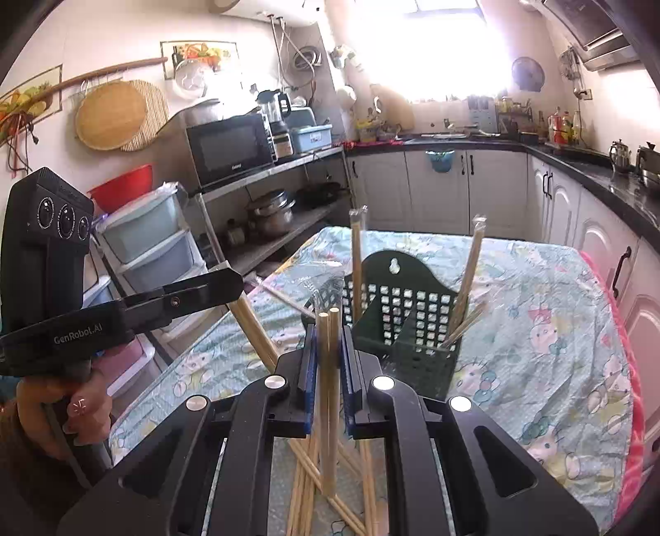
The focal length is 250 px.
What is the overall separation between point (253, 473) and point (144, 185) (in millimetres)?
976

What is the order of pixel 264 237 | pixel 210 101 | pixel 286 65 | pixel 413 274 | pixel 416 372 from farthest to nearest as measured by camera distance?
pixel 286 65
pixel 264 237
pixel 210 101
pixel 413 274
pixel 416 372

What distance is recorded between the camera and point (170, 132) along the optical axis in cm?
79.8

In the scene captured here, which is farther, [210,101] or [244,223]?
[244,223]

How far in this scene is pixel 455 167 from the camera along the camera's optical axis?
1345 mm

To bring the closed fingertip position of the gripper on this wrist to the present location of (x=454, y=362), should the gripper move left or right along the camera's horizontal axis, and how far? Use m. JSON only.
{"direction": "right", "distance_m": 0.113}

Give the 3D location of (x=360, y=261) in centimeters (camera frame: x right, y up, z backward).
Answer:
(3.7, 1.1, -29.0)

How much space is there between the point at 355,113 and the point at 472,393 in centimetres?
226.8

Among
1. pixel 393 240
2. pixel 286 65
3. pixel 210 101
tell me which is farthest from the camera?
pixel 286 65

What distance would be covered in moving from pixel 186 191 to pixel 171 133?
298 millimetres

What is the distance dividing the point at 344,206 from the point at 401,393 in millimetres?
1825

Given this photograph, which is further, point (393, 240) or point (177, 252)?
point (177, 252)

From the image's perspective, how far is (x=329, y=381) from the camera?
107mm

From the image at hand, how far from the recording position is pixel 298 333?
42.0 centimetres

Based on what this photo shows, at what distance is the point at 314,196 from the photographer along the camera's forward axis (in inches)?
66.14

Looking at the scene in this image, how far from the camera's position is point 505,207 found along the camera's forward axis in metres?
1.291

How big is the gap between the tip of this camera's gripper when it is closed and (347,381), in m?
0.046

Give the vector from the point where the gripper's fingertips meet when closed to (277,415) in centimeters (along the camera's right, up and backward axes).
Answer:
(-1.7, -0.8, 6.2)

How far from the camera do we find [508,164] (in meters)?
1.142

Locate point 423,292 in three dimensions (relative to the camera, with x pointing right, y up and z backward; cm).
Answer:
(10.7, -2.5, -27.2)

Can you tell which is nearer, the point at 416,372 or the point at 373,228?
the point at 416,372

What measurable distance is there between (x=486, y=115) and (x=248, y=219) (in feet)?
6.223

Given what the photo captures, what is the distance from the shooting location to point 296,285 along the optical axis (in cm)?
55.4

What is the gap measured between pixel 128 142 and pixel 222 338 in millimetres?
1045

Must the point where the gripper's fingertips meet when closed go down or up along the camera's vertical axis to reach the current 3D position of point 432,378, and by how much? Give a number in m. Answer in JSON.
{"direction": "down", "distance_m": 0.074}

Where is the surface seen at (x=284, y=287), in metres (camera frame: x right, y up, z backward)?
(-0.097, -0.038, -0.556)

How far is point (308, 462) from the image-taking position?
218 mm
